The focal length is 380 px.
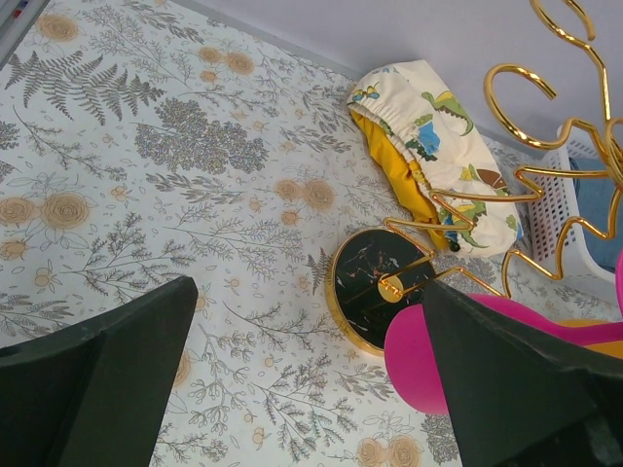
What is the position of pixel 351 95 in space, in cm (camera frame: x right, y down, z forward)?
(5.4, -20.5, 54.0)

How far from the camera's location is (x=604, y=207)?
0.588 metres

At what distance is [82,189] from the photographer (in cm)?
37.7

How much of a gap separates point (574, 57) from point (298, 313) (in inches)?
22.13

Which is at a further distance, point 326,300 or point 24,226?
point 326,300

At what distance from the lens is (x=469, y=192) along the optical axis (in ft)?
1.721

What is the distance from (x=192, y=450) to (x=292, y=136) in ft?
1.238

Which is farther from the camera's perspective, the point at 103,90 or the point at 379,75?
the point at 379,75

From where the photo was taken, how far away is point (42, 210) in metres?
0.356

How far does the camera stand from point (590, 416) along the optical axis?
0.060 m

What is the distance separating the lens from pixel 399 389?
0.889ft

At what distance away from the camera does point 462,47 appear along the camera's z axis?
0.568 m

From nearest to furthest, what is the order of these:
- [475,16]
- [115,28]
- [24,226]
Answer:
1. [24,226]
2. [115,28]
3. [475,16]

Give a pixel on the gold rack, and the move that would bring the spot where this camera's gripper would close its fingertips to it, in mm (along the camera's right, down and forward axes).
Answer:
(376, 277), offset (77, 27, 297)

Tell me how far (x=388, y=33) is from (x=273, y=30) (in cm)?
17.6

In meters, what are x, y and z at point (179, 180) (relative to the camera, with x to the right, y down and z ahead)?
(-0.150, -0.065, 0.421)

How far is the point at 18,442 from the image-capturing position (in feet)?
0.211

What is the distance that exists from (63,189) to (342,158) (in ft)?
1.089
